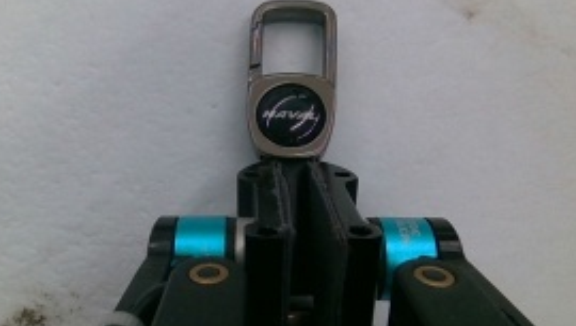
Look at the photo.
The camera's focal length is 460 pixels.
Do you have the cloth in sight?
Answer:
no
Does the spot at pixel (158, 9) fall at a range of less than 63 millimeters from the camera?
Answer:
no
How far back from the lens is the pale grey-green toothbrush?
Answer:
not in view
